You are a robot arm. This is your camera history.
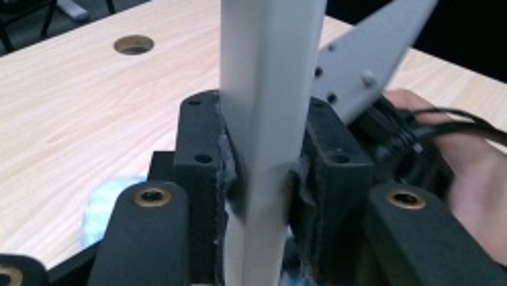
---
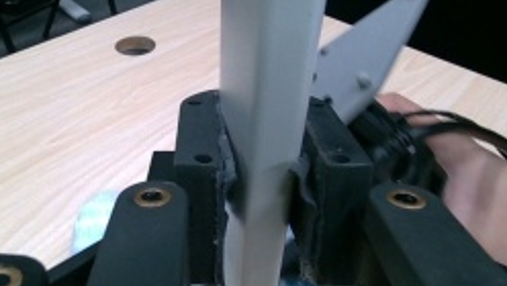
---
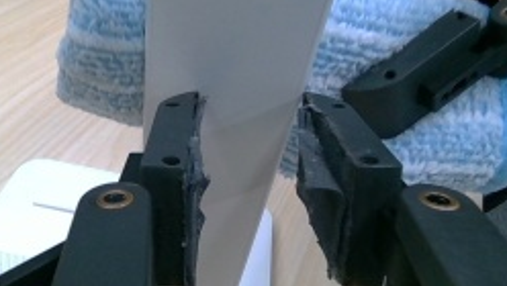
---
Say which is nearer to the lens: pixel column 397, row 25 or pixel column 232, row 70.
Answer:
pixel column 232, row 70
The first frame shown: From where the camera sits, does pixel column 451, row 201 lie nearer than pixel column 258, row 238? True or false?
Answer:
false
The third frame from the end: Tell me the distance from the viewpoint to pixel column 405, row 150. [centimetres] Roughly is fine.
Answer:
20
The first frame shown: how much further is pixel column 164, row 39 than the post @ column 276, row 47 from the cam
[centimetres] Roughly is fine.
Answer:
47
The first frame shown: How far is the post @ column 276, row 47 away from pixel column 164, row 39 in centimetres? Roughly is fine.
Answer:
50
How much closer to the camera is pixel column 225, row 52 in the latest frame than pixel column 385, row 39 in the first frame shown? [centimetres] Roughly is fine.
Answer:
9
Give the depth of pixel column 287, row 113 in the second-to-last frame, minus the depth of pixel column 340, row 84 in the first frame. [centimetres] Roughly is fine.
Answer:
-11
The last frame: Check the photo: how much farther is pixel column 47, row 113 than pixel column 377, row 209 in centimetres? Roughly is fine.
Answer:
27
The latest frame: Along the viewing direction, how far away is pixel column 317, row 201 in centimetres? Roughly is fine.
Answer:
8
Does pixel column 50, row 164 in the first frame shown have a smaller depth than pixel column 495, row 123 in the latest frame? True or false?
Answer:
false
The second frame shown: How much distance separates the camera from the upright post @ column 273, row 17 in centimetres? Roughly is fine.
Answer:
7
